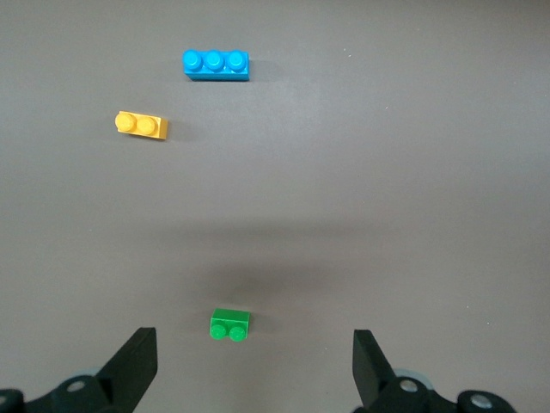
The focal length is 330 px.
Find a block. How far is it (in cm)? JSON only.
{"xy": [215, 64], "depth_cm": 47.0}
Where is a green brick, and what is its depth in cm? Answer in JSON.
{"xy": [229, 323], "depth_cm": 56.0}
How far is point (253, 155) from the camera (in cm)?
54.6
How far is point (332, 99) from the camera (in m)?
0.53
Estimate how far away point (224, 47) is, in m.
0.52
